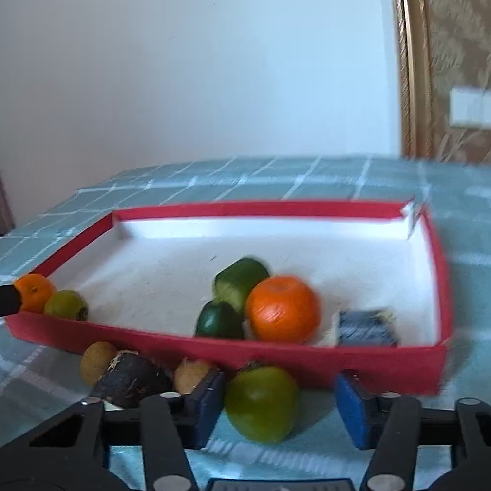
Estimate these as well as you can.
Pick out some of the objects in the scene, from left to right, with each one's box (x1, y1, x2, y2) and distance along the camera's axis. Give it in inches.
1. red and white box: [5, 201, 452, 395], 11.7 in
2. orange fruit: [13, 273, 56, 313], 9.0 in
3. green round fruit: [44, 290, 88, 321], 8.7 in
4. brown round fruit: [80, 341, 118, 388], 7.0 in
5. brown round fruit: [173, 359, 214, 395], 6.6 in
6. green round fruit: [194, 301, 245, 339], 7.4 in
7. green round fruit: [213, 256, 270, 317], 8.8 in
8. green round fruit: [225, 366, 299, 444], 5.8 in
9. orange fruit: [246, 276, 321, 344], 7.7 in

